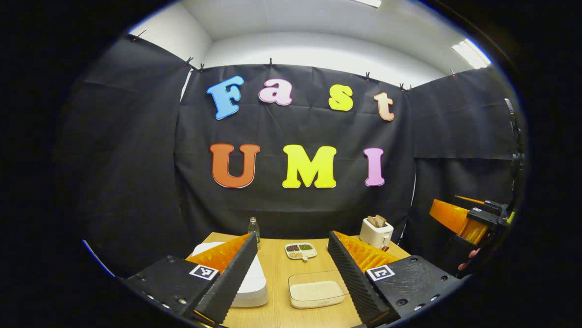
[request] From the camera, how far is the white toaster located at (375, 231)?
[reply] 65cm.
[request] From the camera, how far is pixel (384, 64)?
[reply] 109cm.
[request] From the camera, how far is the wooden table located at (279, 268)?
[reply] 57cm.
[request] From the camera, how far is pixel (330, 123)?
[reply] 101cm.
[request] From the camera, how far is pixel (330, 140)?
[reply] 102cm.
[request] From the camera, how far is pixel (409, 74)?
[reply] 101cm.
[request] is the camera less than 200cm away from pixel (331, 215)
[reply] Yes.
[request] For this image, determine the depth of pixel (220, 130).
[reply] 96cm.
